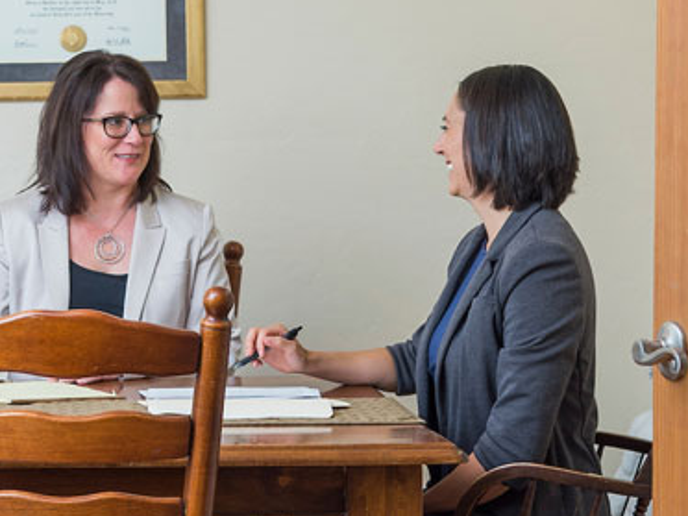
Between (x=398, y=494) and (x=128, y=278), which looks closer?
(x=398, y=494)

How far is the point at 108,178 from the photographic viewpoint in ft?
10.4

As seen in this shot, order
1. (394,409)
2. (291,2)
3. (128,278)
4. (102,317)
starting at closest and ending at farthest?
(102,317) → (394,409) → (128,278) → (291,2)

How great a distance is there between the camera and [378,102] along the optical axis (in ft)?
12.4

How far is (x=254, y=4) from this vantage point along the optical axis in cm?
371

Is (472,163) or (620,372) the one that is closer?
(472,163)

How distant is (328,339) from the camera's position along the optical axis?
3785 mm

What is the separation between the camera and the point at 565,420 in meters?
2.66

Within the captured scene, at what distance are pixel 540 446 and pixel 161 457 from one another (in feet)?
2.59

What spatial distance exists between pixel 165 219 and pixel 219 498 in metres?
1.08

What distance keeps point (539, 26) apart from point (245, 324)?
1.03 m

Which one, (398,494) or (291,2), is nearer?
(398,494)

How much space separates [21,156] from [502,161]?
1428mm

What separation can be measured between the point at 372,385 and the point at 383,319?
2.34ft

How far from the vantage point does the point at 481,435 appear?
263 centimetres

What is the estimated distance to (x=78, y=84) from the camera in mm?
3192

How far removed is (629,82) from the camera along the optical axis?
3835 mm

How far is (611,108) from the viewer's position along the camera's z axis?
383cm

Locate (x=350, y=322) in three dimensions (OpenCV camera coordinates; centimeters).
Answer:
(2, 16, 379)

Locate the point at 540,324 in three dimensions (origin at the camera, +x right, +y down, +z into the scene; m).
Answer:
(0.32, 0.11, 2.55)

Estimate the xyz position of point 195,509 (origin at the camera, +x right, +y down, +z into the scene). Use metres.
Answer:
(-0.20, 0.33, 2.00)

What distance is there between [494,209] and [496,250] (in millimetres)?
111

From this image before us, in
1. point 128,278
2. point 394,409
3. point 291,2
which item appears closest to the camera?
point 394,409
